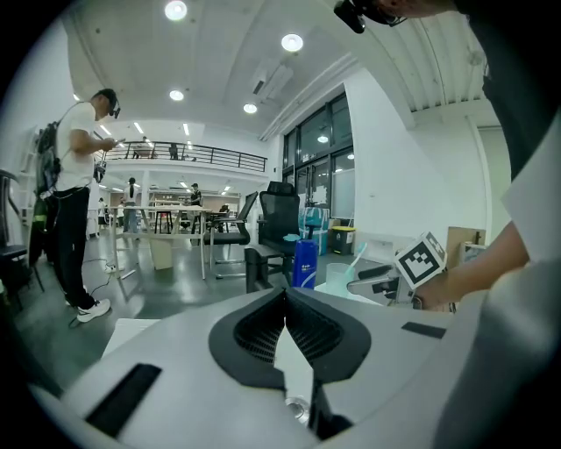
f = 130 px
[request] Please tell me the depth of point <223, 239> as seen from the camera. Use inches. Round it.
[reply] around 51 in
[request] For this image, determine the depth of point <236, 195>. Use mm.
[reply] around 7483 mm
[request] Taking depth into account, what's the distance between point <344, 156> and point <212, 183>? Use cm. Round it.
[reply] around 558 cm
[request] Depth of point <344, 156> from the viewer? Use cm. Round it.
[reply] around 300 cm
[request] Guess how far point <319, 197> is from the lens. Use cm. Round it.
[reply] around 369 cm
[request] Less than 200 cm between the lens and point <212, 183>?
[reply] no
